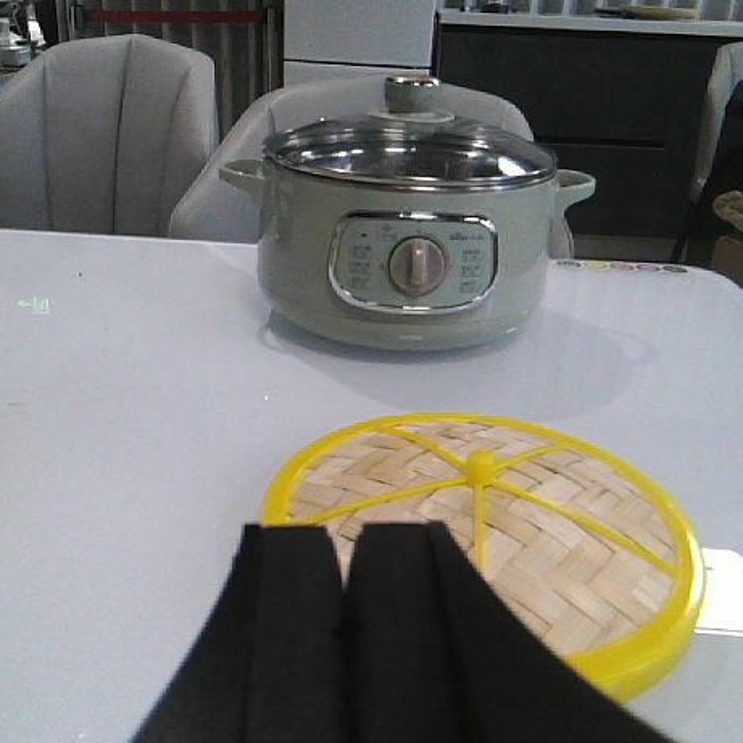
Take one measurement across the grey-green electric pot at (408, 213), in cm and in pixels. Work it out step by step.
Actual span ≈ 20.8 cm
Edge pixels: (320, 333), (454, 117)
Span in the image = sqrt((454 - 320)^2 + (333 - 117)^2) = 254 px
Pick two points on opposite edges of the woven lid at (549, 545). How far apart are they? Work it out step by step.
Actual span ≈ 21.4 cm
Edge pixels: (321, 438), (697, 615)
Span in the image = sqrt((697 - 321)^2 + (615 - 438)^2) = 416 px
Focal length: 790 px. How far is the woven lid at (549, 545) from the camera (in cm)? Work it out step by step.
Distance from the camera = focal length * actual span / span in the image = 790 * 21.4 / 416 = 40.6 cm
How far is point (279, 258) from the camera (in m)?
0.616
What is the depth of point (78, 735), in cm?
30.2
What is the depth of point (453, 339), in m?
0.597
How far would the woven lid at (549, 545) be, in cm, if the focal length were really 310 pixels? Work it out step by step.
Distance from the camera = focal length * actual span / span in the image = 310 * 21.4 / 416 = 15.9 cm
